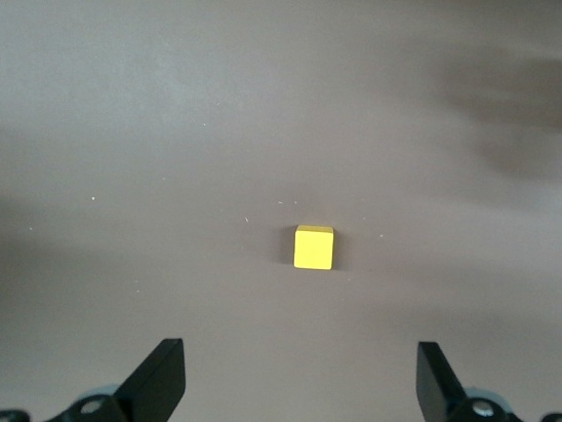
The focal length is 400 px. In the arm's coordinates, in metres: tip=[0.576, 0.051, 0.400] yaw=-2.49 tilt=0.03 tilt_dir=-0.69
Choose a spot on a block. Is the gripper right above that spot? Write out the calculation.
Block: at (315, 248)
Going straight down, the gripper lands at: (322, 223)
Error right in the image ~ -0.008 m
Error up in the image ~ -0.028 m
Image right, in the arm's axes = (cos(yaw), sin(yaw)) = (cos(-2.49), sin(-2.49)) = (-0.795, -0.606)
Image up, in the arm's axes = (-sin(yaw), cos(yaw)) = (0.606, -0.795)
Move = error right * image right + error up * image up = -0.008 * (-0.795, -0.606) + (-0.028) * (0.606, -0.795) = (-0.011, 0.027) m
Goal = tip + move = (0.576, 0.051) + (-0.011, 0.027) = (0.565, 0.078) m
Distance to move = sqrt((-0.011)**2 + 0.027**2) = 0.029 m
Lined up (within 0.02 m)? 0.029 >= 0.02, so no
